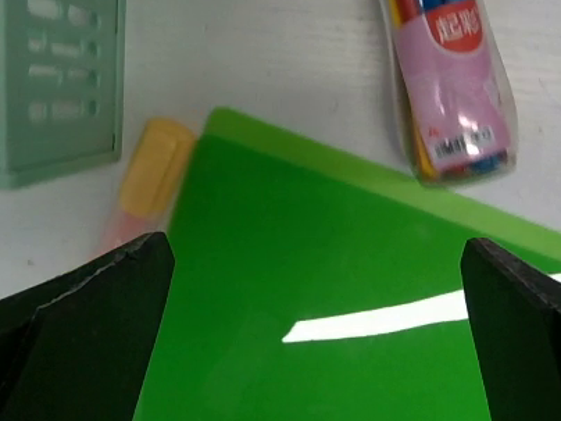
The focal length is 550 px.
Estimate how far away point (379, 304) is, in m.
0.268
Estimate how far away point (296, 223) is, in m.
0.263
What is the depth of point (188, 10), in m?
0.250
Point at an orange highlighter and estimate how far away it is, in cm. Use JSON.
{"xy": [157, 167], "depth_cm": 24.6}
